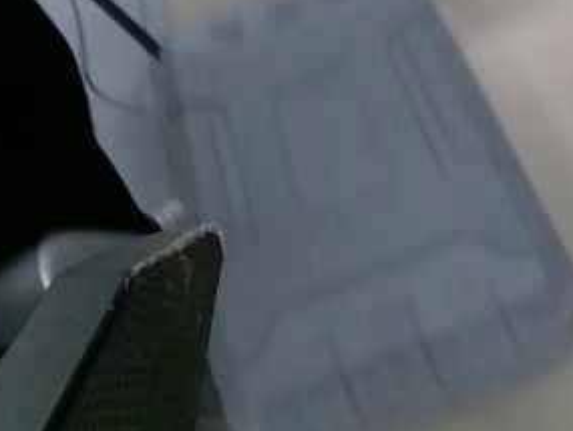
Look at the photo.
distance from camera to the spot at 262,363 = 24.2 cm.
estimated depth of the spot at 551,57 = 31.2 cm.
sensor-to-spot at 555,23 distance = 32.2 cm.
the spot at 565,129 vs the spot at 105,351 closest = The spot at 105,351.
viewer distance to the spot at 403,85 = 28.3 cm.
